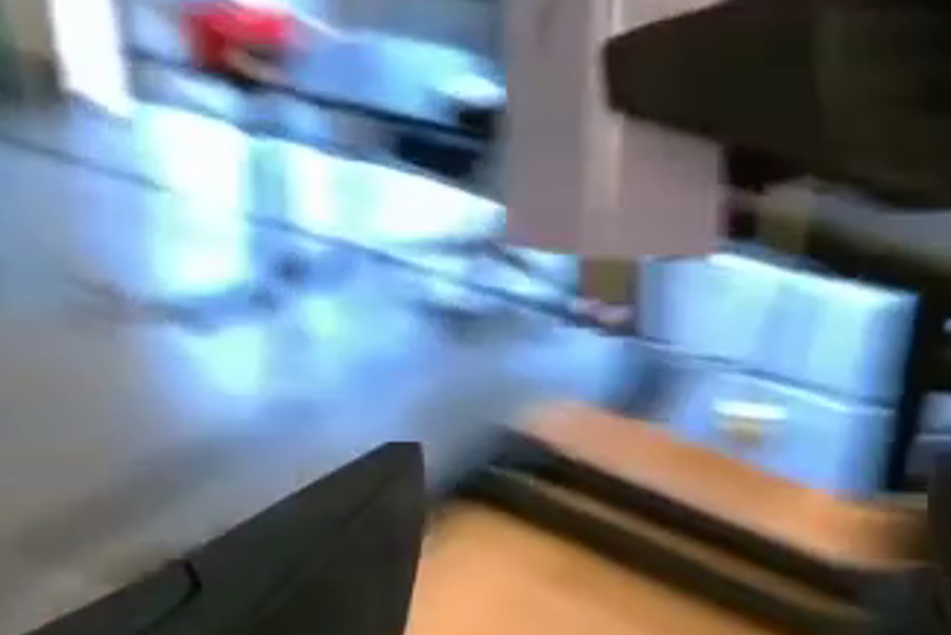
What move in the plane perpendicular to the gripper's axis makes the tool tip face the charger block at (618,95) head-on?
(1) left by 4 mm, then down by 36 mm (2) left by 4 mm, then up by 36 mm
(2)
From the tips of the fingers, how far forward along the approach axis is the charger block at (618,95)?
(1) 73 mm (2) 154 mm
(1)
